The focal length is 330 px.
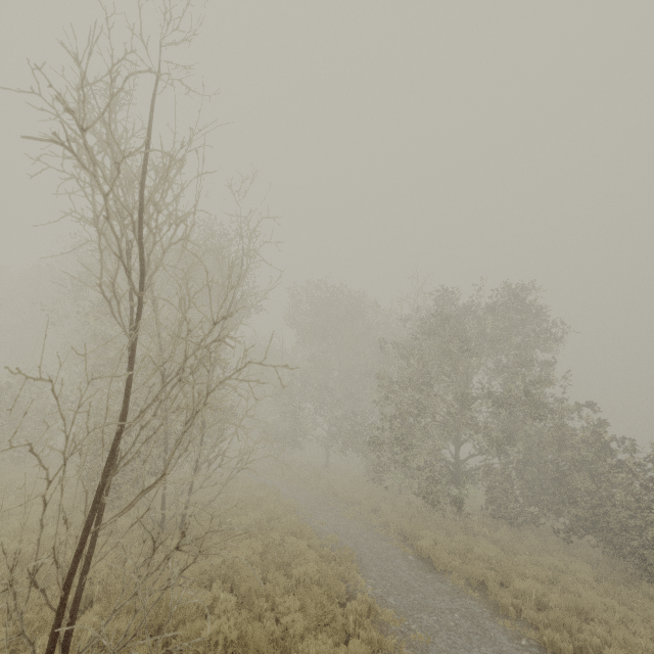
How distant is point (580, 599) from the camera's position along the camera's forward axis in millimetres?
8391

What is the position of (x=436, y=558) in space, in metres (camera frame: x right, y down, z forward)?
(3.63, 7.65, 10.80)

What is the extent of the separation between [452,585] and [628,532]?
772 centimetres

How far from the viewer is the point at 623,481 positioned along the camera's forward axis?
41.0 ft

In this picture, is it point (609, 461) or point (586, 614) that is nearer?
point (586, 614)

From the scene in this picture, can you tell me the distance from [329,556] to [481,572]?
182 inches

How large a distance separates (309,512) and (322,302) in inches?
634

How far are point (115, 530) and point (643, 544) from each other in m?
17.3

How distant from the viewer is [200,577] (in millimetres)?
7422

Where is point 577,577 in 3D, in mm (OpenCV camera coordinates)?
(8061, 8061, 10508)

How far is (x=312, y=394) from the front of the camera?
2558 centimetres

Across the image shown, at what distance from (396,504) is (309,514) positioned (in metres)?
5.26

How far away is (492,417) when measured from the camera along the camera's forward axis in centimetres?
1781

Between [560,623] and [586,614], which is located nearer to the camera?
[560,623]

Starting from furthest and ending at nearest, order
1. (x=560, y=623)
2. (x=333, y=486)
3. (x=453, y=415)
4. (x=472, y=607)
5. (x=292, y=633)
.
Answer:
(x=333, y=486), (x=453, y=415), (x=472, y=607), (x=560, y=623), (x=292, y=633)

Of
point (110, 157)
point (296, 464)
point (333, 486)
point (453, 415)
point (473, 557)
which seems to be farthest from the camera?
point (296, 464)

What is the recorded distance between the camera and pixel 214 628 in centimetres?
559

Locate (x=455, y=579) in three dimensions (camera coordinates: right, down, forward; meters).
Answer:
(3.94, 7.77, 10.05)

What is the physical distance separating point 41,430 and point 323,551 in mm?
14909

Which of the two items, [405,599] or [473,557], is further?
[473,557]

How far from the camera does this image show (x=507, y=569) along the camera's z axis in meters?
10.4

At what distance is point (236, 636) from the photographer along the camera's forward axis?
221 inches

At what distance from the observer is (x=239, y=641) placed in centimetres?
546
